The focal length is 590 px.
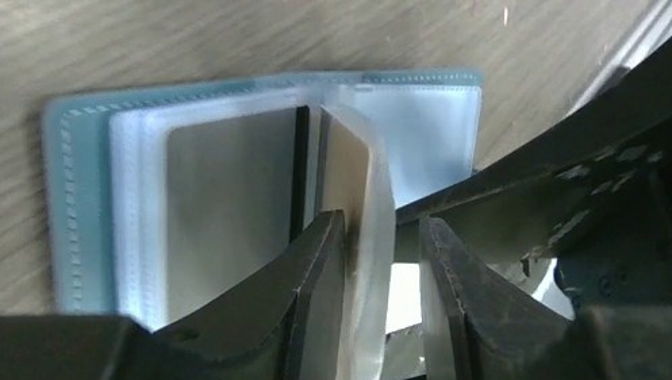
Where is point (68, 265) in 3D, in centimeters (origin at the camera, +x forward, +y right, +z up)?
(14.3, -6.2, -1.7)

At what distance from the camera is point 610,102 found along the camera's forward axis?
0.15 m

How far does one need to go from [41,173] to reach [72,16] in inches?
1.39

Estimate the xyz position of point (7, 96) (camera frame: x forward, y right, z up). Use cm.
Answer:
(12.5, -6.7, 1.9)

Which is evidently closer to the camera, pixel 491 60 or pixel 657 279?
pixel 657 279

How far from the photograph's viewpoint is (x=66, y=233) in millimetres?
141

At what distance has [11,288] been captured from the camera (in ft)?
0.45

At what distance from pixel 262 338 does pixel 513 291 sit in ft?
0.14

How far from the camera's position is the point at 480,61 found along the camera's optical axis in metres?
0.28

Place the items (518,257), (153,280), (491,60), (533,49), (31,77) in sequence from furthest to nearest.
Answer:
(533,49) → (491,60) → (518,257) → (153,280) → (31,77)

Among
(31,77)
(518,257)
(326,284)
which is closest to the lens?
(326,284)

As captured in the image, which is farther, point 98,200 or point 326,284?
point 98,200

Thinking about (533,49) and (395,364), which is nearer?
(395,364)

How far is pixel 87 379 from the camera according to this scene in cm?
3.4

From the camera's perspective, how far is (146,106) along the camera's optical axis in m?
0.14

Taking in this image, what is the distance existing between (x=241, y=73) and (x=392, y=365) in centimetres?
17.3

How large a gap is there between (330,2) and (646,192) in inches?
4.49

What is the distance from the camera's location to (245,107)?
0.533 feet

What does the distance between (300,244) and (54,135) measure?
61 mm

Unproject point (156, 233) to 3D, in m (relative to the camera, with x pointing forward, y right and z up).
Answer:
(0.150, -0.044, -0.010)

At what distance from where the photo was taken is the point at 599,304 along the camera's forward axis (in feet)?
0.59

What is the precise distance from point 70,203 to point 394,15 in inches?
5.15

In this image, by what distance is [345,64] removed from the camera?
0.660 feet
